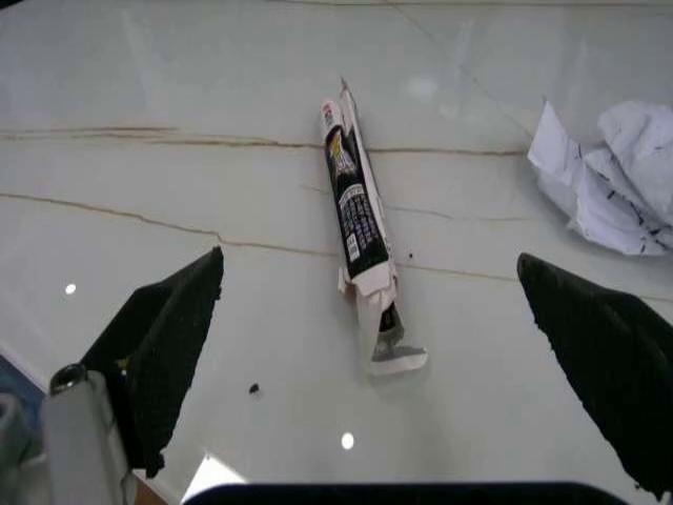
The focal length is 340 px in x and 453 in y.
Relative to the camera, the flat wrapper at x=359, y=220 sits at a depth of 7.9 inches.
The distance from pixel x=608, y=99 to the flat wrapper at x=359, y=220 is 10.8 inches.
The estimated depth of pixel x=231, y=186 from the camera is 10.8 inches.
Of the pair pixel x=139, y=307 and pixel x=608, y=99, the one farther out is pixel x=608, y=99.
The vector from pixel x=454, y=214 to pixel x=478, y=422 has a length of 4.5 inches.
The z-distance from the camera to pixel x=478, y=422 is 6.3 inches.
